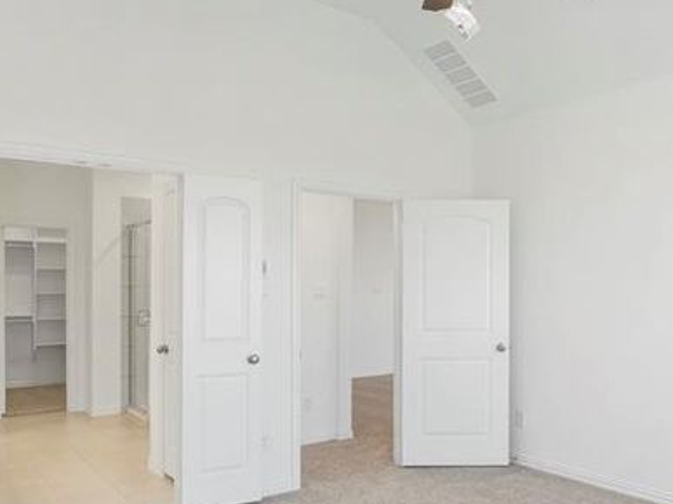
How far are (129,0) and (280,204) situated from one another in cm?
143

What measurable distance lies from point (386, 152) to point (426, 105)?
0.57 meters

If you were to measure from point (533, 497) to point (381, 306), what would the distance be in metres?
6.44

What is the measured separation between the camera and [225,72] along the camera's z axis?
477 centimetres

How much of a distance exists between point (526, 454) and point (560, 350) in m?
0.89

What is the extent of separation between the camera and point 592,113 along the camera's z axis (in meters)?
4.59

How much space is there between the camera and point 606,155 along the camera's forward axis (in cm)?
448

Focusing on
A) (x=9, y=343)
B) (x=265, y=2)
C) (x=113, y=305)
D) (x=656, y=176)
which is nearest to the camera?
(x=656, y=176)

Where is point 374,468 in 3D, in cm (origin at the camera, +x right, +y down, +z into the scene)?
(31, 164, 514)

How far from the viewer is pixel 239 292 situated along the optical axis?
4.61 m

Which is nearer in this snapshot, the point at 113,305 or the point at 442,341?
the point at 442,341

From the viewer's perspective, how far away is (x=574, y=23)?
4106mm

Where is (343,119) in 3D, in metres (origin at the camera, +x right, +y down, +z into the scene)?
(0.10, -0.95, 5.16)

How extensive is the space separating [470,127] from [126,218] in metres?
3.98

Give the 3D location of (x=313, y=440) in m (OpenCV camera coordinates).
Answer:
(-0.15, 1.65, 6.07)

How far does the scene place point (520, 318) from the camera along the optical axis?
16.9 feet

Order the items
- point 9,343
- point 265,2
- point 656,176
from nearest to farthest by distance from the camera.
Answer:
point 656,176 → point 265,2 → point 9,343

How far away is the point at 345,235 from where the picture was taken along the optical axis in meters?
6.40

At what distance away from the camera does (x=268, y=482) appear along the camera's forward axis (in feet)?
15.2

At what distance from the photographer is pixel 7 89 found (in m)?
4.16

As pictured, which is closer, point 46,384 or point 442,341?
point 442,341

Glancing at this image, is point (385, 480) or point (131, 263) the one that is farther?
point (131, 263)

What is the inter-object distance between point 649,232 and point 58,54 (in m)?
3.59
